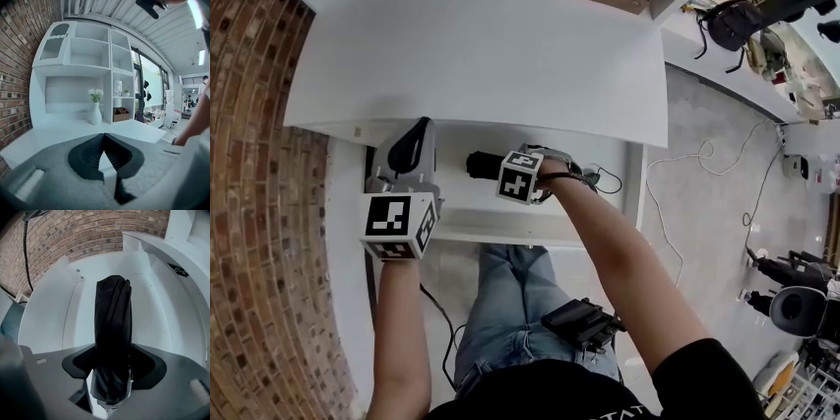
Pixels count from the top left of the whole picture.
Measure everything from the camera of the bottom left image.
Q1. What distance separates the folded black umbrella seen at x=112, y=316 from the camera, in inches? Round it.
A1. 3 in from the camera.

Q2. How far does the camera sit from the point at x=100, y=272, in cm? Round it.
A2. 19 cm.

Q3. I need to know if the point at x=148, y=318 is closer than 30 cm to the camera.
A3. yes

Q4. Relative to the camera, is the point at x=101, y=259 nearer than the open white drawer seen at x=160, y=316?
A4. no

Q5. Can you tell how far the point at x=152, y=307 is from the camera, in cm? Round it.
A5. Roughly 13 cm from the viewpoint.

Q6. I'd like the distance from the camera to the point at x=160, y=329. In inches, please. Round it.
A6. 4 in or so.

